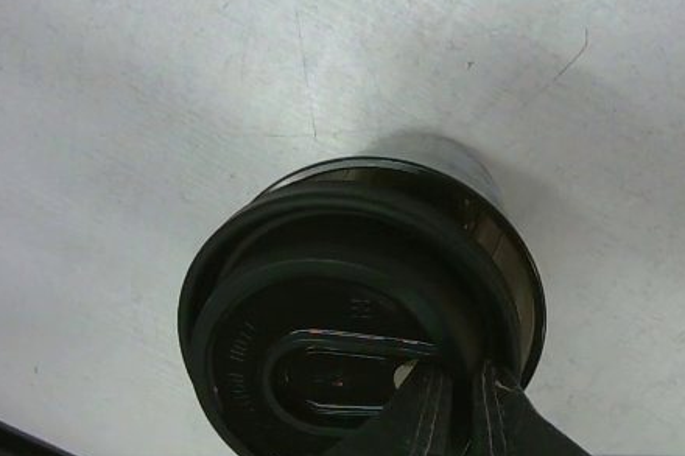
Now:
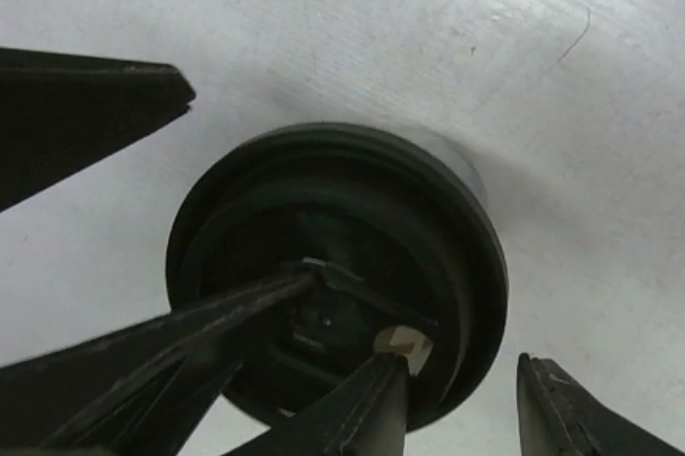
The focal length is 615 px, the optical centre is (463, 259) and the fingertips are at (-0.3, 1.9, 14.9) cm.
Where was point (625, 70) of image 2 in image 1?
[619, 89]
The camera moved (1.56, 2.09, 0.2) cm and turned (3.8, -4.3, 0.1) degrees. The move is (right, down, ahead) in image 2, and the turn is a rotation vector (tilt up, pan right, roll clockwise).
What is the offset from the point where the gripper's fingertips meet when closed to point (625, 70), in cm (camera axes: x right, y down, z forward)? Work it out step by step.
In image 1: (619, 89)
Lens distortion: small
With the camera's turn undone = (619, 89) rotated by (-3.8, 4.3, -0.1) degrees = (666, 129)
Parallax in y = 129 - 70 = 59 px
Pixels from centre = 129 - 259 = -130 px
Depth = (focal length × move down - pixels from centre × move ahead) / parallax = (615 × 2.09 - (-130) × 0.2) / 59 = (1285.35 - (-26)) / 59 = 1311.35 / 59 = 22.2 cm
Right of the camera = (x - centre x) × depth / focal length = (625 - 463) × 22.2 / 615 = 5.8 cm
Down from the camera = (y - centre y) × depth / focal length = (70 - 259) × 22.2 / 615 = -6.8 cm
Offset = (right, down, depth) - fingertips = (5.8, -6.8, 22.2) - (-0.3, 1.9, 14.9) = (6.1, -8.7, 7.3) cm
Between the fingers? no
